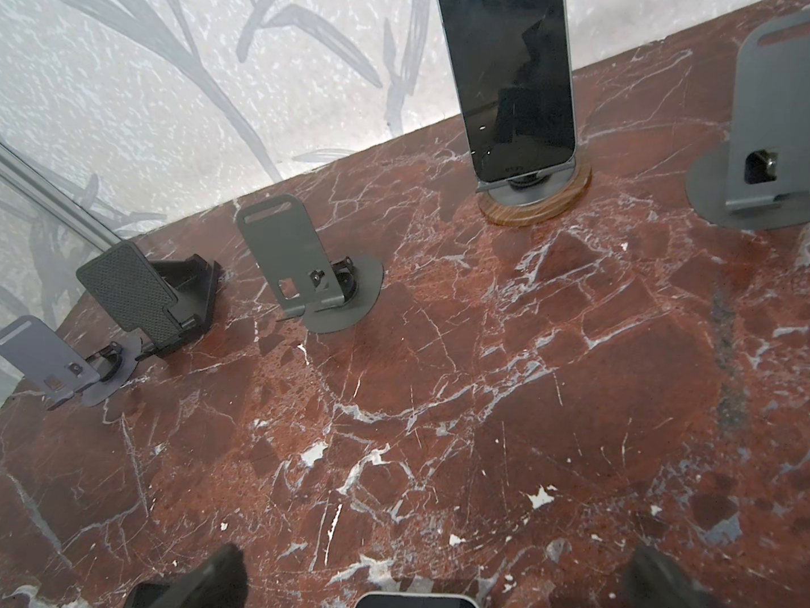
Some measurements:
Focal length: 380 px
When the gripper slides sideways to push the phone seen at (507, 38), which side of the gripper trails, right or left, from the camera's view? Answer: left
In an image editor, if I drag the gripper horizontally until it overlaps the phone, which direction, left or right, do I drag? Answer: right
